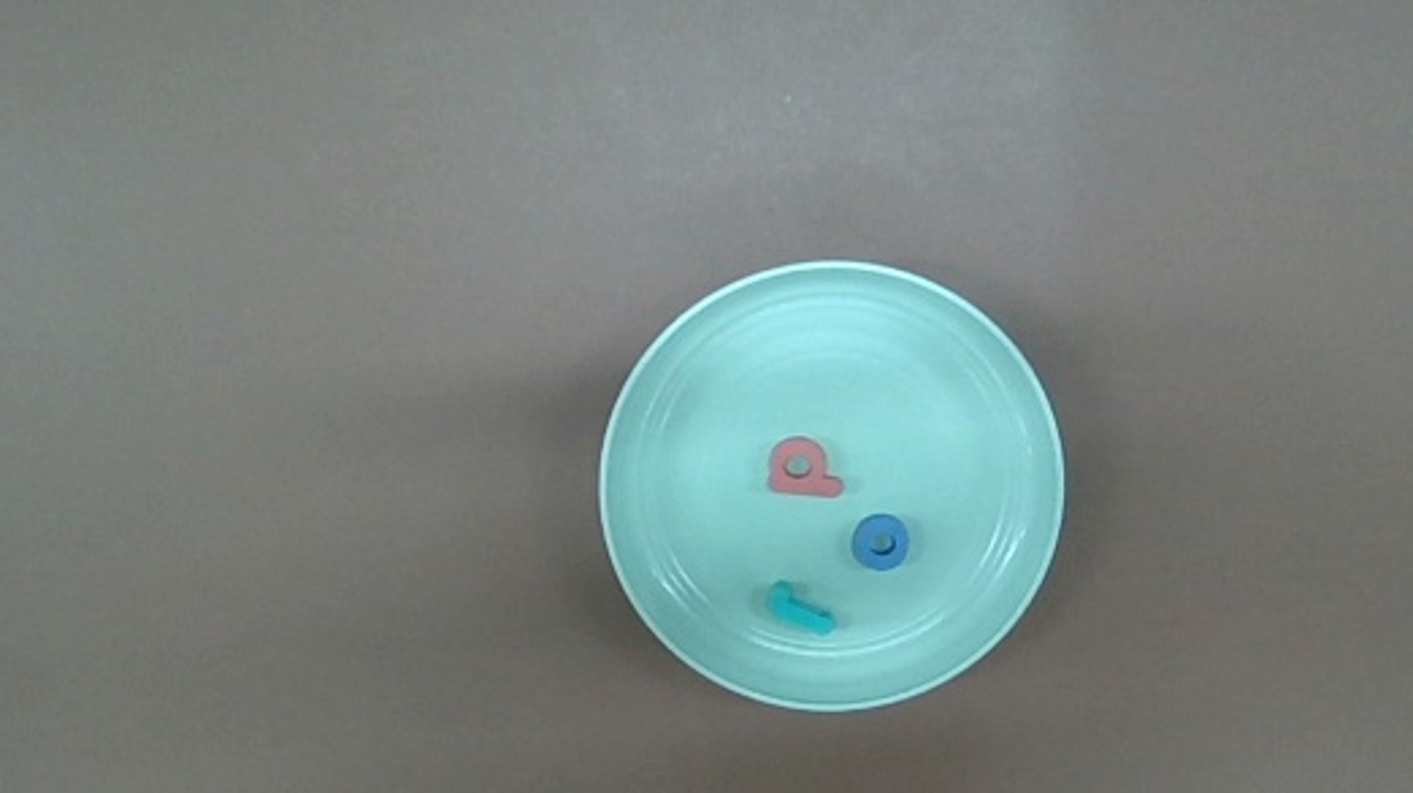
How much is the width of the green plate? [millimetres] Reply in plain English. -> Probably around 197 mm.
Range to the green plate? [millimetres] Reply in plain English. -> 452 mm or so.
